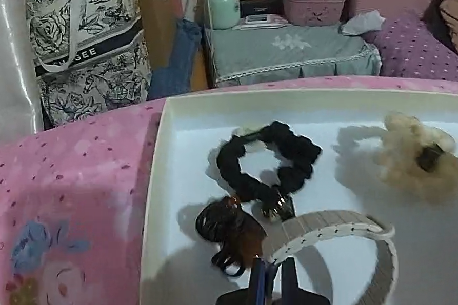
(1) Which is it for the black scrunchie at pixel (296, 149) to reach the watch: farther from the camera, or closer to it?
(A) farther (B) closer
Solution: (B)
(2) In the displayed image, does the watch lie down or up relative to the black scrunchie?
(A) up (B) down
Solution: (B)
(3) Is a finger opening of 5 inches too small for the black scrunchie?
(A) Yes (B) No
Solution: (B)
